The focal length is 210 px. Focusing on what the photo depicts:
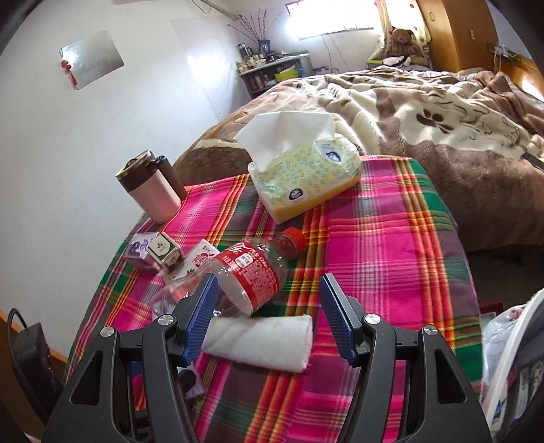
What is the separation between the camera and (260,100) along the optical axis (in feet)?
3.067

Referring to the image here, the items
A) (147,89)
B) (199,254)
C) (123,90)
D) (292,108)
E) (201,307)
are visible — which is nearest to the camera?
(201,307)

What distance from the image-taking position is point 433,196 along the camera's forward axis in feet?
0.682

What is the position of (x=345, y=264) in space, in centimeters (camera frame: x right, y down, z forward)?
(7.1, 4.1, 19.3)

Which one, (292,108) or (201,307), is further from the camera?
(292,108)

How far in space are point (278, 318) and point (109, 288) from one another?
33.4 centimetres

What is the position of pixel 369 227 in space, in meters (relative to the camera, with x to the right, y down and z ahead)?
(0.106, 0.006, 0.214)

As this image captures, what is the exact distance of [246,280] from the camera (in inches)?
6.08

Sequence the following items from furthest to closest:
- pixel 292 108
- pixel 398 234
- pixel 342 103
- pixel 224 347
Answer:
pixel 292 108 → pixel 342 103 → pixel 398 234 → pixel 224 347

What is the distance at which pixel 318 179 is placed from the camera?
0.235m

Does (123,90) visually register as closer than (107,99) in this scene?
No

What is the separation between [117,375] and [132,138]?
1.414 meters

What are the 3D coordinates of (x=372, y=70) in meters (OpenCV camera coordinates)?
(0.685, -1.021, 1.037)

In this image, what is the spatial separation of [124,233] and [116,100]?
2.790 ft

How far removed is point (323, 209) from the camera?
10.08 inches

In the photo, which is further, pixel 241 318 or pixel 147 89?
pixel 147 89

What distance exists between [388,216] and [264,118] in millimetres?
190

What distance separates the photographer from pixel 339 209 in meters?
0.247

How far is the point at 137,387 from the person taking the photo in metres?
0.149

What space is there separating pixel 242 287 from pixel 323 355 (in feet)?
0.284

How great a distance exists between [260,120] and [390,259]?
218 millimetres

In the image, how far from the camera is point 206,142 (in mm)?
651

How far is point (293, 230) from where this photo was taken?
0.219 metres
